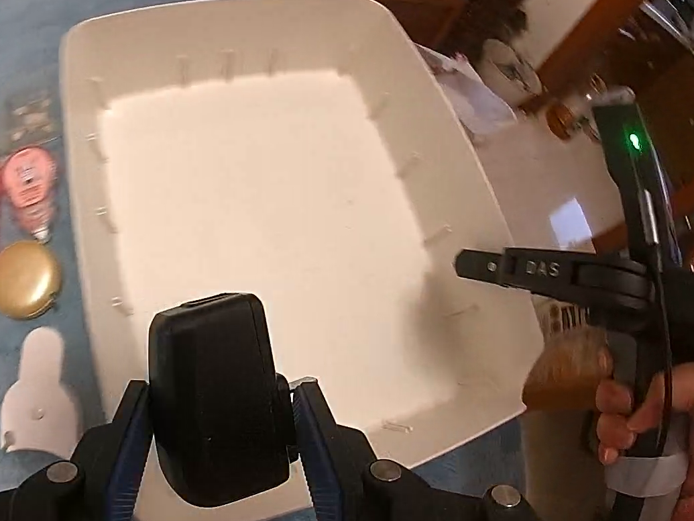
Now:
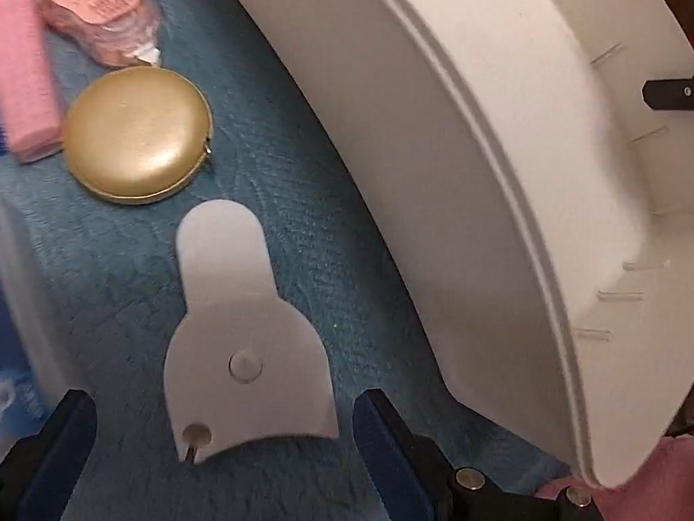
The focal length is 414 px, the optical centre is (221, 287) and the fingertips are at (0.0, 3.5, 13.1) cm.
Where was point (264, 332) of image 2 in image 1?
[48, 399]
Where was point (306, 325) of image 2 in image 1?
[68, 401]
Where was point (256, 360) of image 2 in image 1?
[41, 411]
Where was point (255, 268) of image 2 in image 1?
[52, 368]
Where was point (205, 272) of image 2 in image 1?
[30, 363]
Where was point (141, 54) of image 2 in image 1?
[38, 232]
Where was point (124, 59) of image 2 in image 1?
[30, 232]
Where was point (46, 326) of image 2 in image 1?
out of view
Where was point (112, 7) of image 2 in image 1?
[30, 197]
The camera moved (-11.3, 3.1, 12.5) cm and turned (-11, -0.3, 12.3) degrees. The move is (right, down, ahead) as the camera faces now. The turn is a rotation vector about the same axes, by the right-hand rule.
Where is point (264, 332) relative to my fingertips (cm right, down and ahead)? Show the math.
Same point in image 1: (48, 399)
Lens distortion: too large to triangulate
Depth by eye ≈ 13.9 cm
Right of the camera = (x - centre x) · depth / focal length = (264 - 221) · 13.9 / 414 = 1.4 cm
Down from the camera = (y - centre y) · depth / focal length = (332 - 287) · 13.9 / 414 = 1.5 cm
Offset = (right, down, depth) - fingertips = (1.4, 1.5, 13.9) - (0.0, 3.5, 13.1) = (1.4, -2.0, 0.8) cm
Would the fingertips close on that exact spot? maybe
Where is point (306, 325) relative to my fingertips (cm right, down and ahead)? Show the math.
Same point in image 1: (68, 401)
Lens distortion: too large to triangulate
Depth by eye ≈ 14.0 cm
Right of the camera = (x - centre x) · depth / focal length = (306 - 221) · 14.0 / 414 = 2.9 cm
Down from the camera = (y - centre y) · depth / focal length = (325 - 287) · 14.0 / 414 = 1.3 cm
Offset = (right, down, depth) - fingertips = (2.9, 1.3, 14.0) - (0.0, 3.5, 13.1) = (2.9, -2.2, 0.9) cm
Would the fingertips close on that exact spot? no
